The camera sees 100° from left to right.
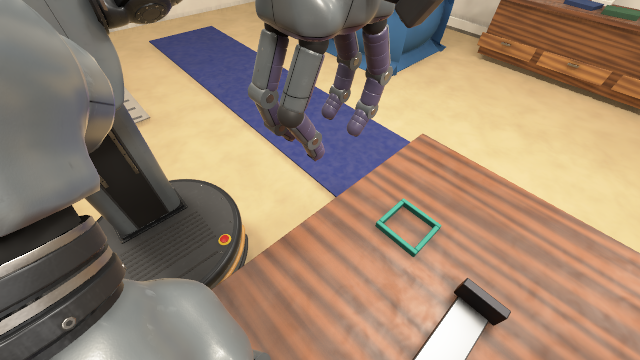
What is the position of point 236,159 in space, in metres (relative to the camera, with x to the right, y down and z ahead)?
(-0.530, -0.130, 1.712)

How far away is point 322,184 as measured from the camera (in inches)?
61.69

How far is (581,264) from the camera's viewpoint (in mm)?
431

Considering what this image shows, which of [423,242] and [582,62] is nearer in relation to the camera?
[423,242]

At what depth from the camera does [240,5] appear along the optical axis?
3.769 meters

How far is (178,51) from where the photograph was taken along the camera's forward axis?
269.4 centimetres

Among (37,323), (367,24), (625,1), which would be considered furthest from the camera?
(625,1)

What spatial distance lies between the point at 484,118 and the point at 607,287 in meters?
1.985

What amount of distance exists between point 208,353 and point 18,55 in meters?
0.119

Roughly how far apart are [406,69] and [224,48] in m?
1.845

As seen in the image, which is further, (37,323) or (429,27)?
(429,27)

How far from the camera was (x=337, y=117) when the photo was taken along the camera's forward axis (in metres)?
2.015

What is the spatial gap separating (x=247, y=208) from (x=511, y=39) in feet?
9.331

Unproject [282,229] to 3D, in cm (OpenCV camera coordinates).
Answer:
(-19.2, 25.3, 137.9)

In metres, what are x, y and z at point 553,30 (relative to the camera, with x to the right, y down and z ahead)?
(1.981, -1.268, 2.289)

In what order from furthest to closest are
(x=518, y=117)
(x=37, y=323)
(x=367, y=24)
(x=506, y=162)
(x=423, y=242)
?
(x=518, y=117) → (x=506, y=162) → (x=423, y=242) → (x=367, y=24) → (x=37, y=323)

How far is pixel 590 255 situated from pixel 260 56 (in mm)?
584

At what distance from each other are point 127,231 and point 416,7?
1194mm

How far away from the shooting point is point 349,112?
2.063 meters

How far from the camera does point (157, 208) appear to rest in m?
1.048

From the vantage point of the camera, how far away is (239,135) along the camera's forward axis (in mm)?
1872

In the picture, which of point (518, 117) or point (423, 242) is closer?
point (423, 242)

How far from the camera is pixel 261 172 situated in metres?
1.642
